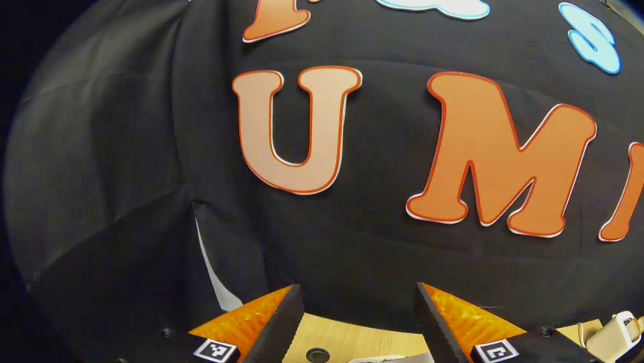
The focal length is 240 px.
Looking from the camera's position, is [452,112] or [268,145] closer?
[452,112]

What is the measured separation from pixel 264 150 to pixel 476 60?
462 millimetres

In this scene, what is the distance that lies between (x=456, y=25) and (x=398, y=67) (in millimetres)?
152

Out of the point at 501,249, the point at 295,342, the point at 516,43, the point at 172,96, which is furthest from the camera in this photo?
the point at 172,96

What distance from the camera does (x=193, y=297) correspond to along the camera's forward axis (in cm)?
66.8

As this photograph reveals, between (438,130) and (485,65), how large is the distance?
0.166 m

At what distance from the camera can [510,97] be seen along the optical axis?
28.3 centimetres

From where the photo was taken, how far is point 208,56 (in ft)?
1.700

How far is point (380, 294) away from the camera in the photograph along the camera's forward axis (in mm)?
486

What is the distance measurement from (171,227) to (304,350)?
52.3cm

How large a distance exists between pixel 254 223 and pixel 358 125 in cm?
41.7

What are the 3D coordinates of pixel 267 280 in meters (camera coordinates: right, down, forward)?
(-0.196, 0.378, 0.734)

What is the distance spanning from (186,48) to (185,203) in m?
0.534

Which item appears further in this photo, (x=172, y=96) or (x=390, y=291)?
(x=172, y=96)

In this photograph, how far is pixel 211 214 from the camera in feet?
2.207

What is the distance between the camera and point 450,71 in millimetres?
314

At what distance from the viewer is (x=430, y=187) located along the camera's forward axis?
380mm

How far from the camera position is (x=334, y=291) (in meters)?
0.543

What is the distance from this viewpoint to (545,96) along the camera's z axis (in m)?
0.250

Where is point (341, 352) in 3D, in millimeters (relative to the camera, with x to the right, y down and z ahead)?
(28, 457, 423)

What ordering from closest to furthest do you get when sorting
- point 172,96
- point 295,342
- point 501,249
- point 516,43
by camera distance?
point 516,43 < point 501,249 < point 295,342 < point 172,96

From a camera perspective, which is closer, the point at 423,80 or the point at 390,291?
the point at 423,80

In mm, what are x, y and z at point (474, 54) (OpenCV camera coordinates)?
(248, -253, 289)
